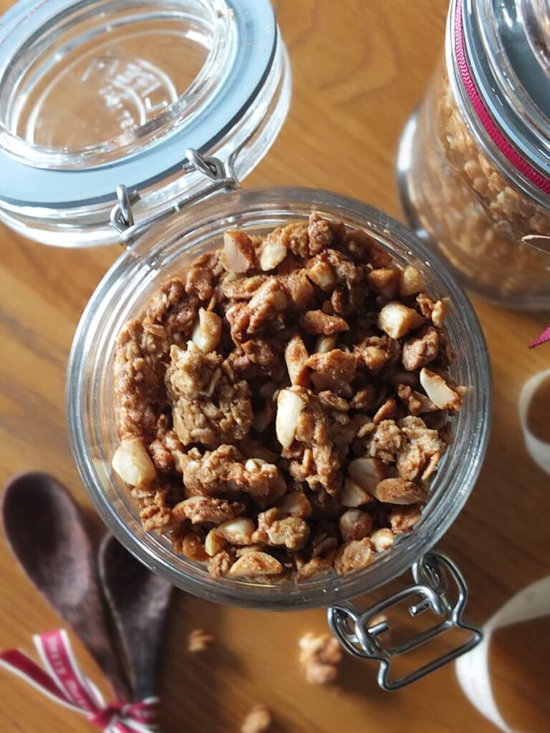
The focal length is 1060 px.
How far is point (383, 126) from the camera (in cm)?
31.1
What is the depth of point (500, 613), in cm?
29.9
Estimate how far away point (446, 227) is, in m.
0.301
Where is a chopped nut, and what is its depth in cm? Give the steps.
Position in the image: (208, 510)
Edges: (172, 510), (243, 510)
Apparent size = 243 − 172 = 71 px
Actual size ≈ 1.6 cm
Depth = focal length × actual size / apparent size = 1060 × 1.6 / 71 = 23.9 cm
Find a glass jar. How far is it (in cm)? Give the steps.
Position in the image: (131, 303)
Edges: (84, 311), (475, 482)
Apparent size = √((475 − 84)² + (482 − 311)²) = 427 px
Actual size ≈ 10.5 cm
Depth = focal length × actual size / apparent size = 1060 × 10.5 / 427 = 26.1 cm
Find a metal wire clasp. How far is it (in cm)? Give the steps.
Position in the image: (427, 598)
Edges: (349, 651), (465, 588)
Apparent size = √((465 − 349)² + (651 − 588)²) = 132 px
Actual size ≈ 3.3 cm
Depth = focal length × actual size / apparent size = 1060 × 3.3 / 132 = 26.5 cm
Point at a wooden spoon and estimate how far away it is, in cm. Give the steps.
Position in the image: (134, 610)
Edges: (112, 535), (152, 694)
Apparent size = √((152 − 112)² + (694 − 535)²) = 164 px
Actual size ≈ 4.7 cm
Depth = focal length × actual size / apparent size = 1060 × 4.7 / 164 = 30.4 cm
